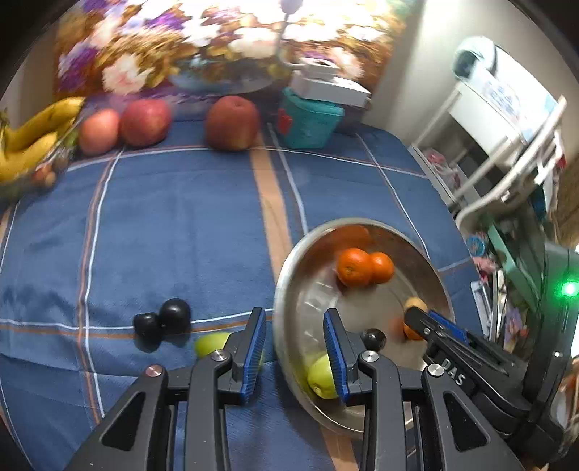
Q1. For this photo, is the point at (299, 294) or the point at (381, 83) closer to the camera?
A1. the point at (299, 294)

Q2. Depth-wise, how much farther is the point at (332, 182) than the point at (326, 277)? Roughly is fine.
A2. 72 millimeters

Q3. What depth does the camera see the point at (142, 413) at? Roughly is fine.
A3. 40 millimeters

Q4. Who's closer to the camera, the point at (328, 124) or the point at (207, 201)?
A4. the point at (207, 201)

Q5. How much is the distance from the point at (299, 294) to the point at (381, 83)? Roughly is fine.
A5. 499 millimeters

